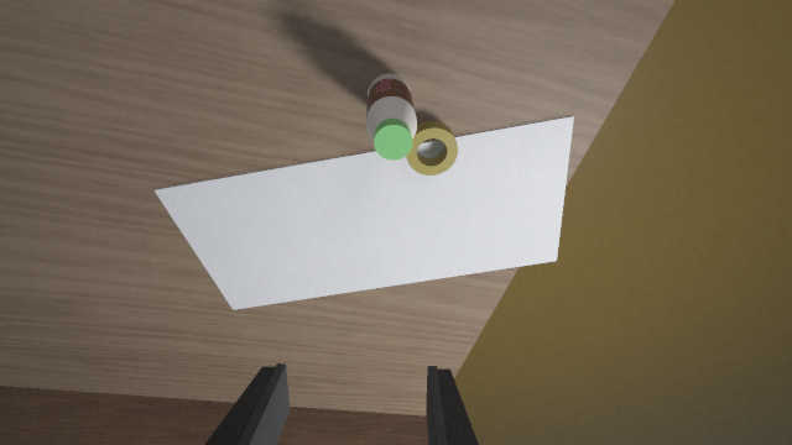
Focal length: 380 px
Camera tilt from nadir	37°
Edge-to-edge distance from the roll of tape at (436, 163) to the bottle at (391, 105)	0.02 m
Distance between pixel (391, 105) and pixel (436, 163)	0.12 m
